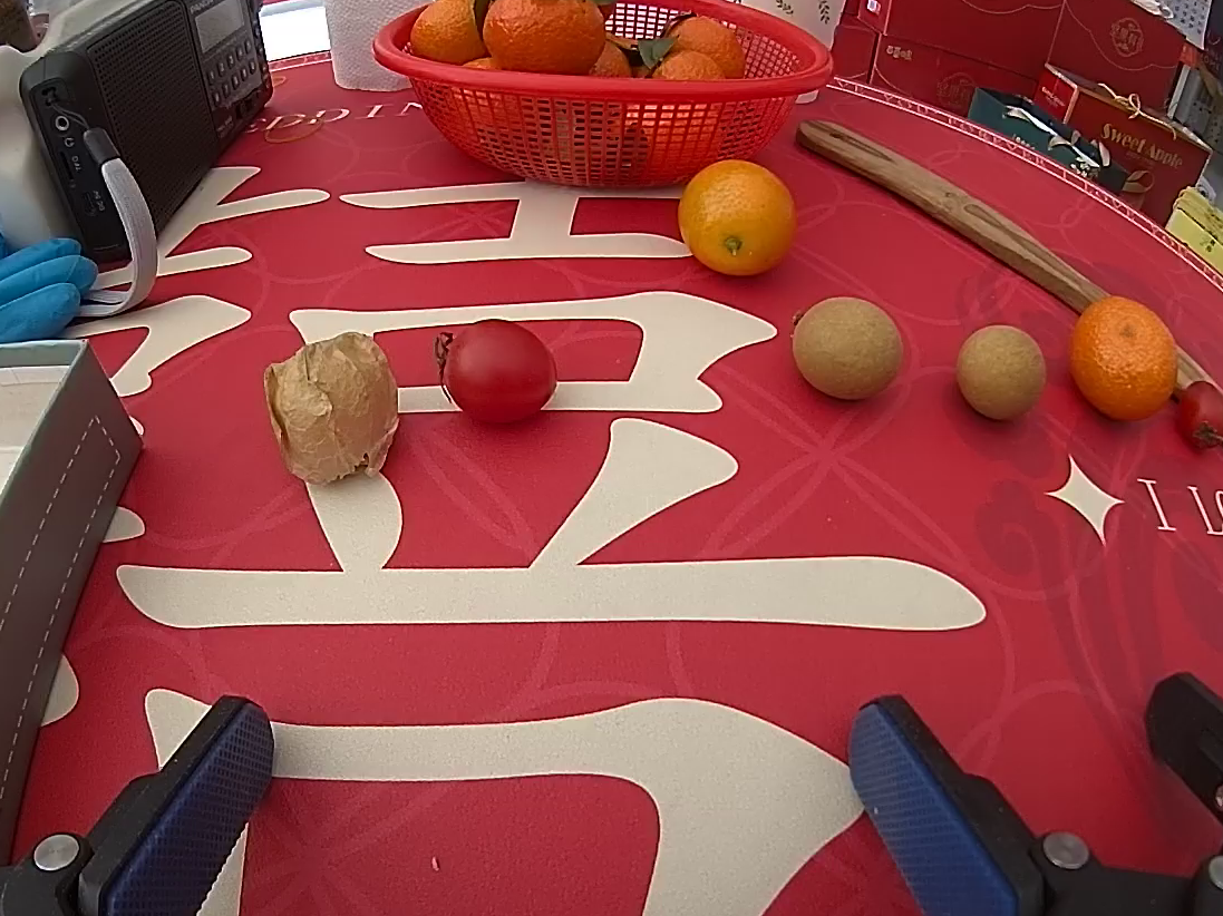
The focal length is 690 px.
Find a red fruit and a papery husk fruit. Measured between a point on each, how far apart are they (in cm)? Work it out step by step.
Red fruit: at (498, 386), depth ≈ 14.0 cm
Papery husk fruit: at (333, 408), depth ≈ 12.7 cm
Difference across the image ≈ 3.2 cm
Depth difference = 14.0 − 12.7 = 1.3 cm
Straight-line distance = √(difference across the image² + depth difference²) = √(3.2² + 1.3²) = 3.5 cm
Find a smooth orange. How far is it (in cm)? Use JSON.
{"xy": [735, 216], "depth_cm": 16.4}
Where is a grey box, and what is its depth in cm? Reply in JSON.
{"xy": [19, 575], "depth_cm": 10.1}
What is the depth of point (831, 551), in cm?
13.2
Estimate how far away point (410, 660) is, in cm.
11.9
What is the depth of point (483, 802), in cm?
10.4
